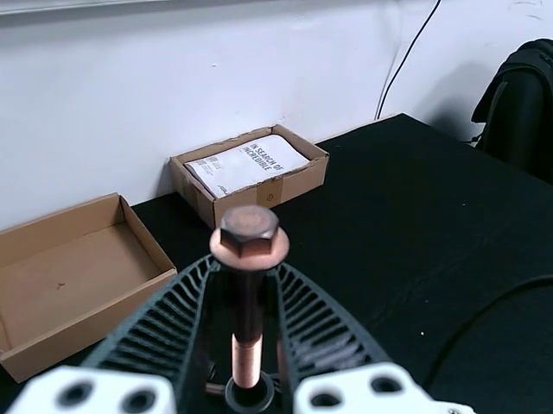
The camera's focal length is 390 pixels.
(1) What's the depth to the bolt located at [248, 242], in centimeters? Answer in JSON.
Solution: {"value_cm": 11.4}
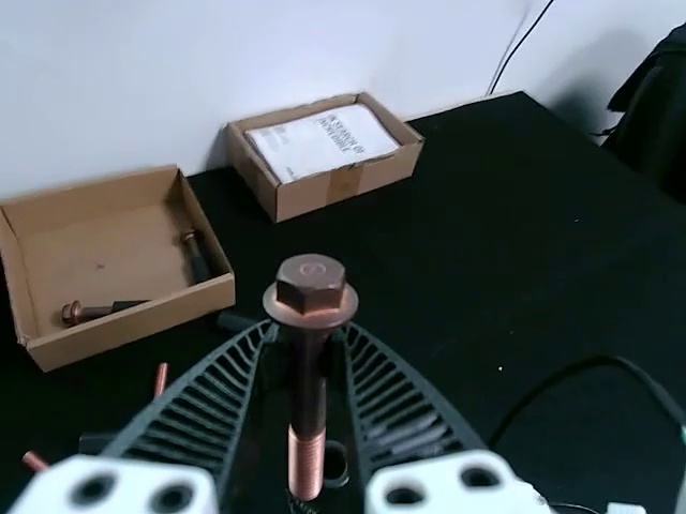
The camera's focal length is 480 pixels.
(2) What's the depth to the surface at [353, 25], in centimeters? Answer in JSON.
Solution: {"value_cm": 53.2}
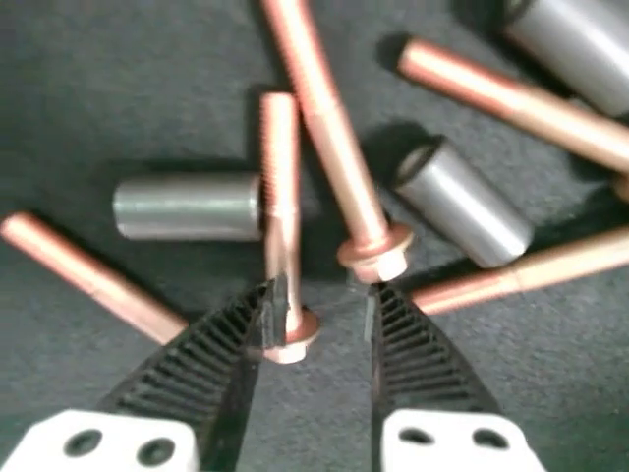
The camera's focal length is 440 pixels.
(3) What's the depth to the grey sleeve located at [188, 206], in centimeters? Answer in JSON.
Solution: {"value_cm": 11.1}
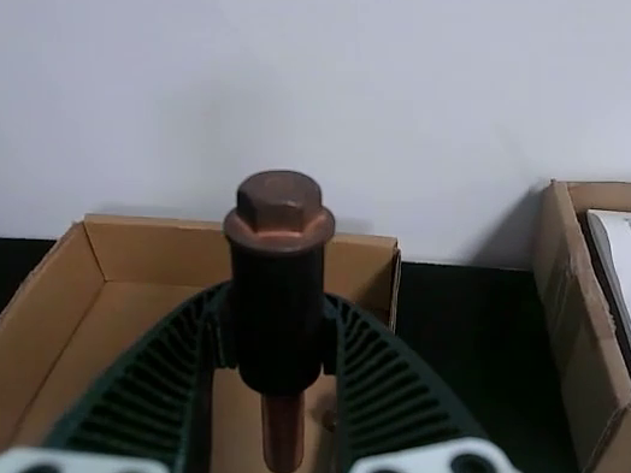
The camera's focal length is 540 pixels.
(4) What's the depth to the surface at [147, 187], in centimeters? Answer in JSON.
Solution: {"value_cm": 28.7}
